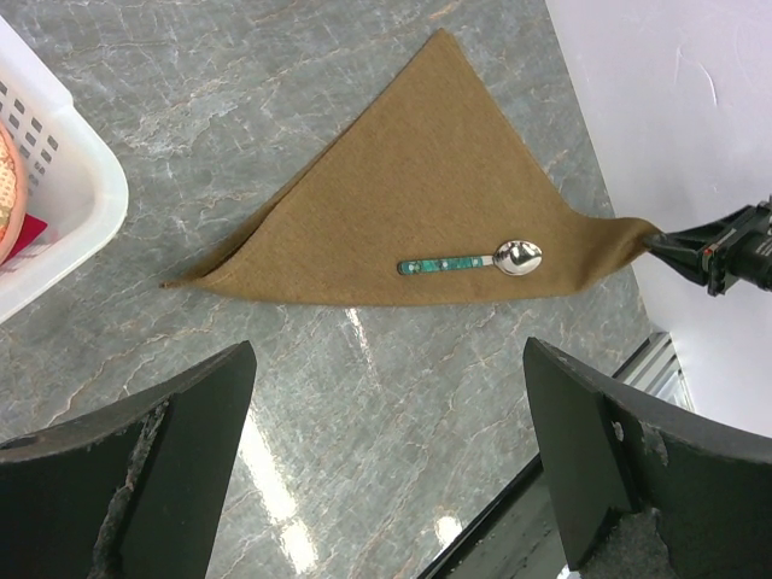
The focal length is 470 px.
Along the approach vector, what's the offset from the TCP to the spoon? No need to be exact. -> approx. 31 cm
Whether the white basket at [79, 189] is to the gripper's right. Reply YES or NO. -> NO
Checking alignment with the napkin at [430, 177]: does the arm go left or right? -> right
By how much, and which way, is the teal-green handle off to the side of the gripper? No need to be exact. -> 6 cm to the right
How much does the wrist need to advance for the fingertips to be even with the teal-green handle? No need to be exact. -> approx. 26 cm
how far ahead of the gripper tips is the white basket along its axis
No need to be exact. -> approx. 12 cm
